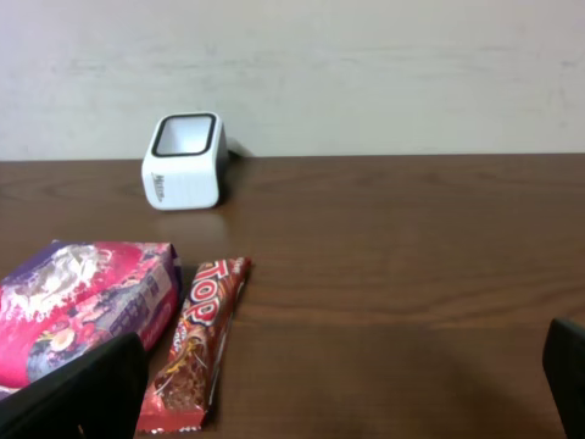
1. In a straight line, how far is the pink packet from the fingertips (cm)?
Looks like 24 cm.
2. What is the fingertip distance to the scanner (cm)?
About 41 cm from the scanner.
